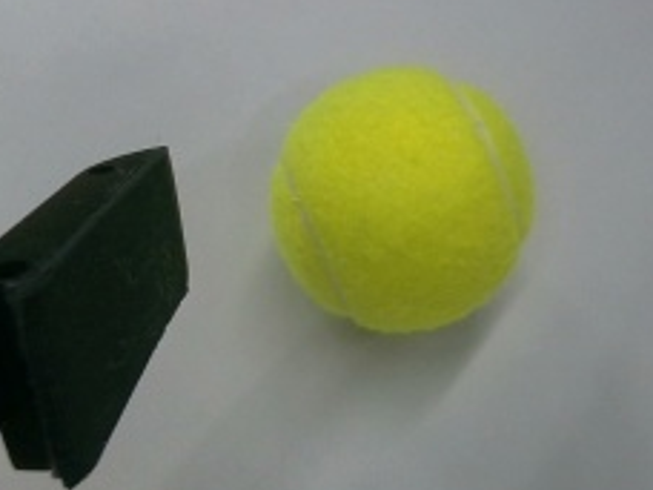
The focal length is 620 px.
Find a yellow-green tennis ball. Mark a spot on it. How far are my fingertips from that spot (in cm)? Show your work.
Where the fingertips would meet: at (430, 207), depth ≈ 10.8 cm
Yellow-green tennis ball: at (402, 173), depth ≈ 13.1 cm
Forward = object depth - fingertip depth = 13.1 - 10.8 = 2.3 cm
Right of the fingertips ≈ -0.5 cm
Down from the fingertips ≈ -0.8 cm
Distance = √(forward² + right² + down²) = √(2.3² + (-0.5)² + (-0.8)²) = 2.5 cm
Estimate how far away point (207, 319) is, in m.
0.173
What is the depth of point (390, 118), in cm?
13.5
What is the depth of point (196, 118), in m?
0.201
